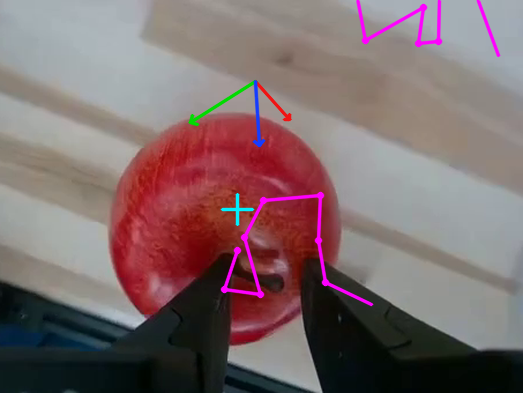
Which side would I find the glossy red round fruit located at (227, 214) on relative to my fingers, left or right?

left

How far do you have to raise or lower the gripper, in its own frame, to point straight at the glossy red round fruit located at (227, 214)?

up 19 mm

